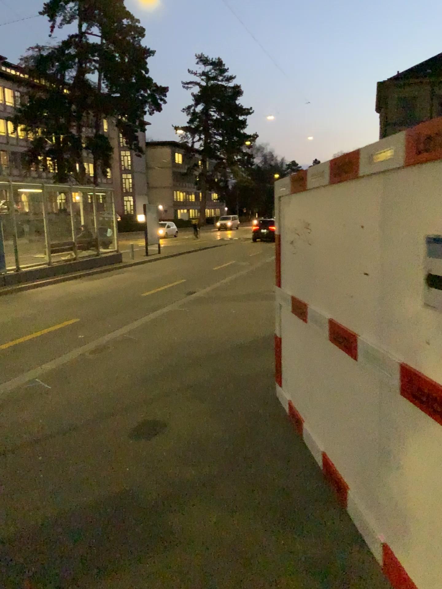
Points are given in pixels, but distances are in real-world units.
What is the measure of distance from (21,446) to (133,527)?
1490mm

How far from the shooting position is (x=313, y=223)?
349 cm

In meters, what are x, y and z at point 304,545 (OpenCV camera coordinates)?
(0.45, 1.40, 2.65)

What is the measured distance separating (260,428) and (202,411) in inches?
24.3

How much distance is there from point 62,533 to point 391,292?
2289 mm

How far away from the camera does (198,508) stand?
9.95 ft

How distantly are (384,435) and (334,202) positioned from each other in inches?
55.3

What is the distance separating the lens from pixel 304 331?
381 cm

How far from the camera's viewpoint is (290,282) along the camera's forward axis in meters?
4.07

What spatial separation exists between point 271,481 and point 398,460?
4.17 ft

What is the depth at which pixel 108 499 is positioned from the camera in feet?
10.4

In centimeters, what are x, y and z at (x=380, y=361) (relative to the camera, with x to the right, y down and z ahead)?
(79, 36, 242)

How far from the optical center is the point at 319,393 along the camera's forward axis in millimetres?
3475

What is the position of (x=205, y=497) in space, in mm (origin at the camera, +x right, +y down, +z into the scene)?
(-98, 1349, 3154)

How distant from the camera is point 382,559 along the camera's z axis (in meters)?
2.44

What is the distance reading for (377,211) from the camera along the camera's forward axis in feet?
7.75

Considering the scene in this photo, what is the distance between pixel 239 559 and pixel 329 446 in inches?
40.1

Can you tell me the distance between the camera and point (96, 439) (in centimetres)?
399
